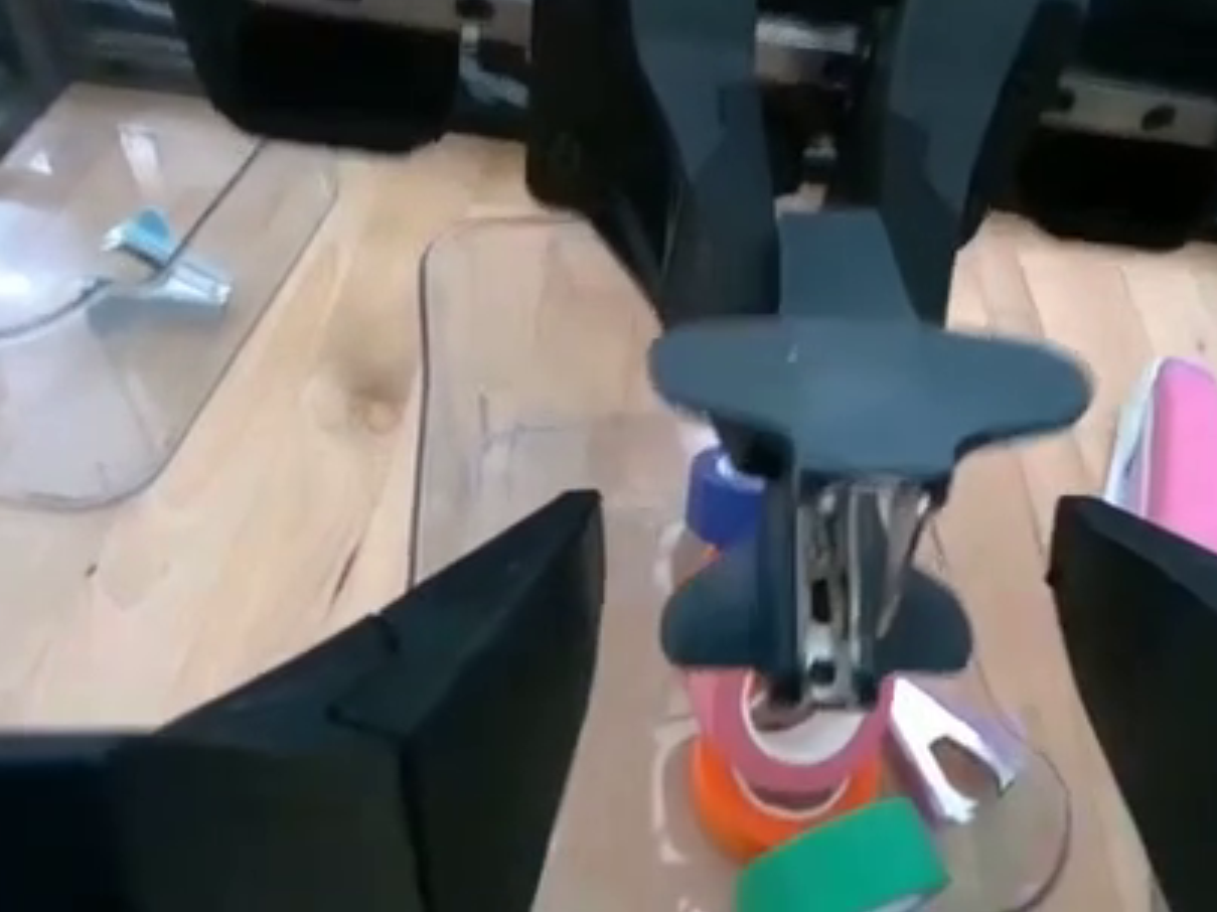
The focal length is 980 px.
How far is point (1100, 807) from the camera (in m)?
0.36
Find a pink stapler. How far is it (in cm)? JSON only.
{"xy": [1176, 454], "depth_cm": 39.7}
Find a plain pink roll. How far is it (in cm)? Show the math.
Position in the image: (798, 762)
Opposite edges: (701, 729), (879, 741)
Size in the image = √((879 − 701)² + (741 − 729)²) = 178 px
True size ≈ 5.6 cm
Distance from the camera = focal length × true size ÷ size in the image = 980 × 5.6 ÷ 178 = 30.8 cm
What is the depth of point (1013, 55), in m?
0.14
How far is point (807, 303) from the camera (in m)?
0.12
